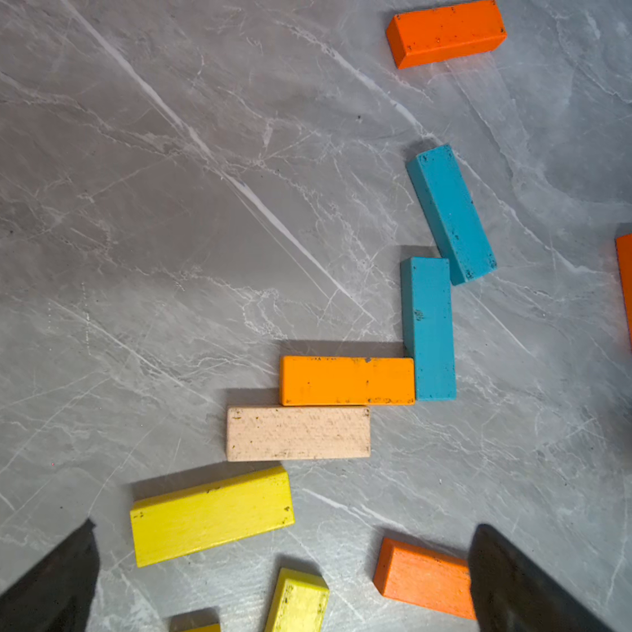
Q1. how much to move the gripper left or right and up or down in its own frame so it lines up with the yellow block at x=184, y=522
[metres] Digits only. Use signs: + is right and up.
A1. (-0.057, -0.093)

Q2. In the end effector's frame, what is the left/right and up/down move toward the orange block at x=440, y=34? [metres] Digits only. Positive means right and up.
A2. (0.110, 0.145)

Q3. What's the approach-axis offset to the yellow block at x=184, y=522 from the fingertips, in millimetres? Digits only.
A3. 79

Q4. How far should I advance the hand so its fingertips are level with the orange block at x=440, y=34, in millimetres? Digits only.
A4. 271

